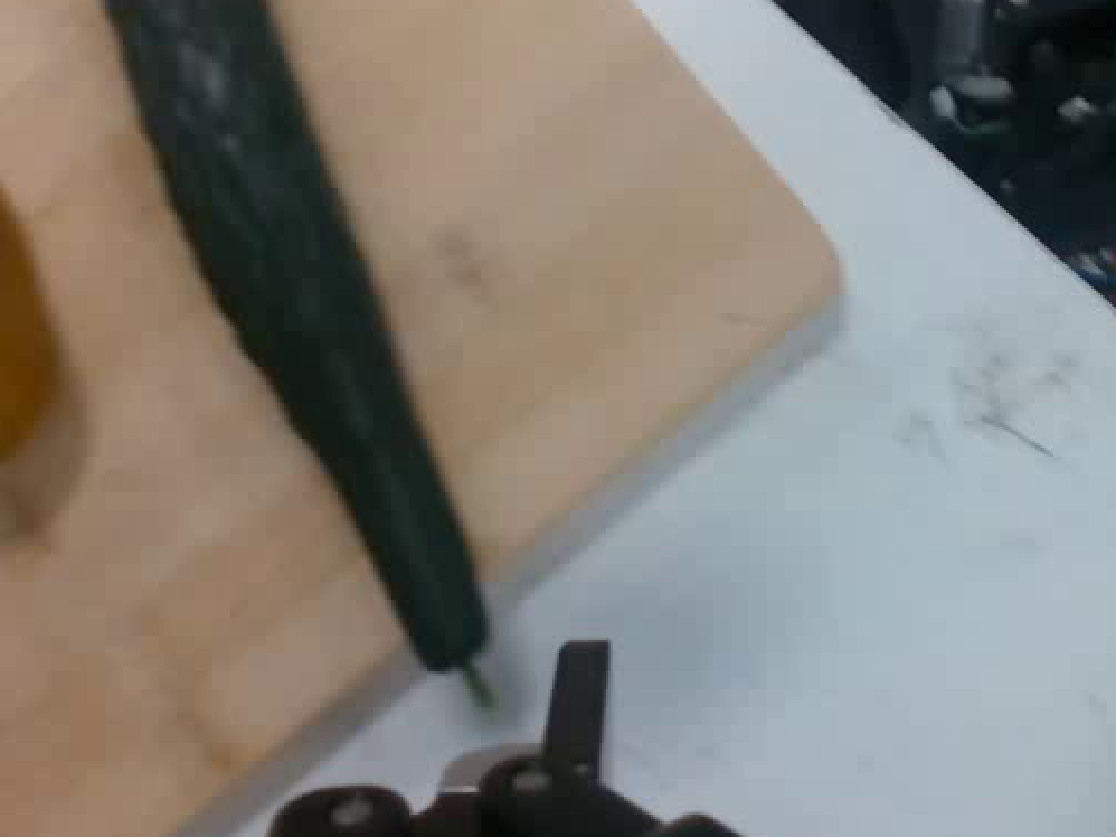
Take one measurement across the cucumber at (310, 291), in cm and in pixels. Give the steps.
Actual span ≈ 3.3 cm
Endpoints: (226, 322), (367, 271)
Span in the image = √((367 − 226)² + (322 − 271)²) = 150 px
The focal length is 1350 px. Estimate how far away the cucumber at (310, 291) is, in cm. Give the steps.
Depth = focal length × actual span ÷ span in the image = 1350 × 3.3 ÷ 150 = 29.7 cm
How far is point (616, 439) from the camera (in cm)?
31.7
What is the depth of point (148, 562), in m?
0.327
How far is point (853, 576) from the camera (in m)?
0.313
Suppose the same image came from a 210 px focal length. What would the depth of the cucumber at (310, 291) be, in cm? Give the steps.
Depth = focal length × actual span ÷ span in the image = 210 × 3.3 ÷ 150 = 4.6 cm
